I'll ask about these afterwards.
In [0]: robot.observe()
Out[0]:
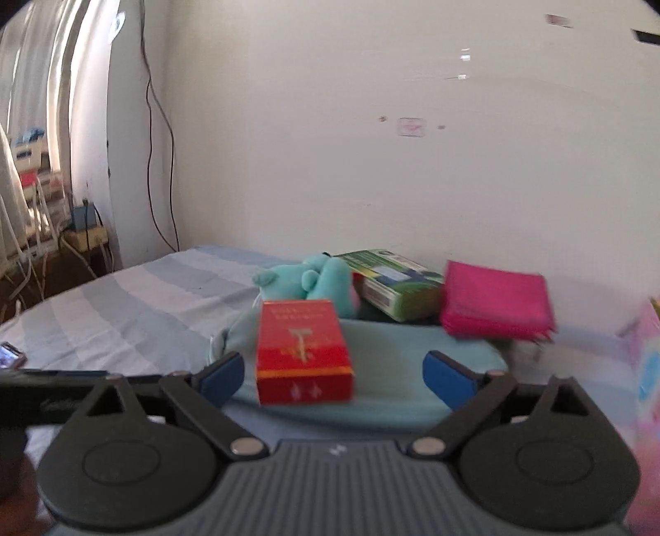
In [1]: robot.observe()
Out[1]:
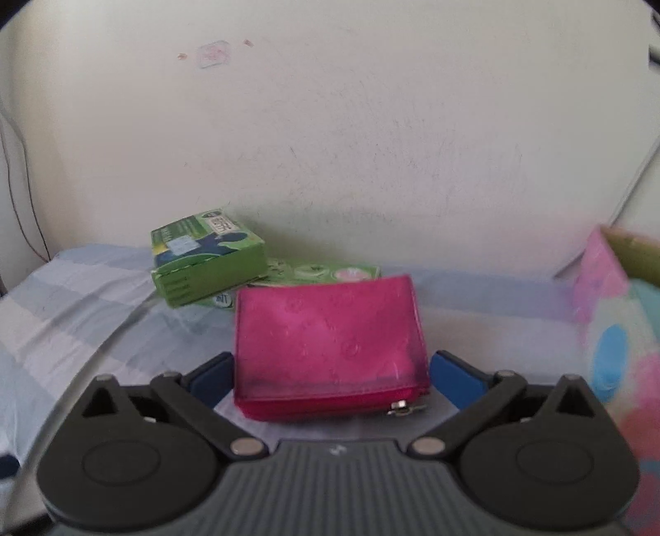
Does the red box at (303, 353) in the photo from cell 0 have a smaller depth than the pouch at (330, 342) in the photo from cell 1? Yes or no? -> No
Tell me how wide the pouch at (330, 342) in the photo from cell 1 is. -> 8.6 centimetres
